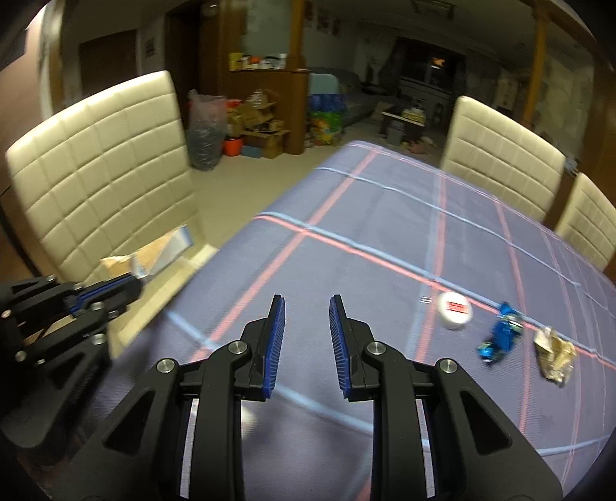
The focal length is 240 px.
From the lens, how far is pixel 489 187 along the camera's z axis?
507 millimetres

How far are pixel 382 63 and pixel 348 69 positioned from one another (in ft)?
2.97

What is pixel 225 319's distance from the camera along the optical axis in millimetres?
190

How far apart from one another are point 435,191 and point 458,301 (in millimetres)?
261

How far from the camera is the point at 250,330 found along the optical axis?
0.301ft

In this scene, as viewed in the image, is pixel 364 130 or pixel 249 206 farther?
pixel 364 130

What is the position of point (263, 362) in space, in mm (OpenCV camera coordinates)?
(-15, 39, 74)

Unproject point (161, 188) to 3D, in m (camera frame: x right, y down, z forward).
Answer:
(-0.328, -0.133, 0.452)

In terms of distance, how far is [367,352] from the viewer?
7.6 centimetres

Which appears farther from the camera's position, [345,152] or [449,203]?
[345,152]

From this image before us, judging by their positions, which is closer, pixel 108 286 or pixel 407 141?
pixel 108 286

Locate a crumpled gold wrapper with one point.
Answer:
(554, 355)

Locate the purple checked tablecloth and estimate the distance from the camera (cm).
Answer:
(385, 239), 28.0 cm

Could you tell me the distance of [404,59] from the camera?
3.91 m

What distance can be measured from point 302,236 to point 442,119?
238.78 inches

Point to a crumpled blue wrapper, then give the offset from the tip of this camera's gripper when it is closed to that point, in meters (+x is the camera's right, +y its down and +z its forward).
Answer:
[500,339], offset (0.179, 0.049, 0.025)

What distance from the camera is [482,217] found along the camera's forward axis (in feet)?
1.14

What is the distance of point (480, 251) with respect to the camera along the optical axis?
28.1 centimetres

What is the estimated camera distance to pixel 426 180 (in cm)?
41.9

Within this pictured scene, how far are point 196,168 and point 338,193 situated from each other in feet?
6.97

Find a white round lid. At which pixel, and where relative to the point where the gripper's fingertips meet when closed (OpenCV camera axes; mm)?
[455,310], offset (145, 26, 67)
